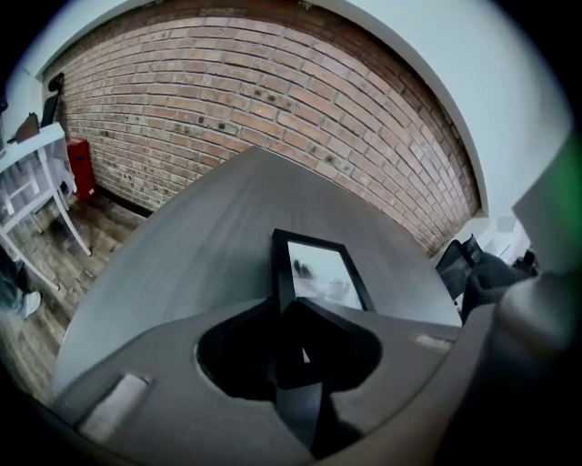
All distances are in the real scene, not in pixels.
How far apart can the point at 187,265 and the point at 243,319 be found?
0.326ft

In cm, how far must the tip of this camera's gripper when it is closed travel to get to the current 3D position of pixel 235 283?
6.9

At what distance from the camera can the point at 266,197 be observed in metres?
0.278

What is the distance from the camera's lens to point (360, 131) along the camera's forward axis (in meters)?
0.489

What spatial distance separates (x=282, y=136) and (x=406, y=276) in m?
0.689

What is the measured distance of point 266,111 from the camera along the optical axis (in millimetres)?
457

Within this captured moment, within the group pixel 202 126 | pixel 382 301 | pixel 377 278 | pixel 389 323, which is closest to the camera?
pixel 389 323

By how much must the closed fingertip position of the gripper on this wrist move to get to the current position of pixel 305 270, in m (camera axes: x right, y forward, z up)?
(0.009, 0.033, 0.011)

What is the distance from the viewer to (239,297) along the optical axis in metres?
0.126

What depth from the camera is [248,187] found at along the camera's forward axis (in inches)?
10.81

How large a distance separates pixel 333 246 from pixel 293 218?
0.106 meters

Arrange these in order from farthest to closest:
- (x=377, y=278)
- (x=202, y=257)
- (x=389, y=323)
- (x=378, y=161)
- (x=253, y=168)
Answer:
(x=378, y=161) → (x=253, y=168) → (x=377, y=278) → (x=202, y=257) → (x=389, y=323)

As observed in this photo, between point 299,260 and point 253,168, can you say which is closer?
point 299,260

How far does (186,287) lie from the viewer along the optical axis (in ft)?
0.354

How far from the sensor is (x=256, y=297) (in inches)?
5.26

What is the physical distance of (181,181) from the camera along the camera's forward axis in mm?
645

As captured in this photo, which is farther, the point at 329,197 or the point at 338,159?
the point at 338,159

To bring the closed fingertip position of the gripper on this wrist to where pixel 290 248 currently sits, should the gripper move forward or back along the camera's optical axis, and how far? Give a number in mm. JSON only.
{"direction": "forward", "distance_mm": 45}

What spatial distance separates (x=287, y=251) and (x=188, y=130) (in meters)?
0.764

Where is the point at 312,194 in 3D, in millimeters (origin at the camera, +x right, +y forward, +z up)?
(70, 400, 110)

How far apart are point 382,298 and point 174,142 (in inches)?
39.25

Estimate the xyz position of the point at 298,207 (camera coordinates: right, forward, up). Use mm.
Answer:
(22, 305, 52)

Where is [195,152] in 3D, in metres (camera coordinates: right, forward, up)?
(-0.465, 0.550, 0.391)

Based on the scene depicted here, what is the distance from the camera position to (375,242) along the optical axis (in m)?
0.370

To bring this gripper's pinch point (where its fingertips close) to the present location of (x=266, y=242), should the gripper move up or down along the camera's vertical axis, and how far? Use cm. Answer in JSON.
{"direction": "up", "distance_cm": 3.7}

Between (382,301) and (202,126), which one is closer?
(382,301)

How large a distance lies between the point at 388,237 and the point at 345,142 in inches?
17.64
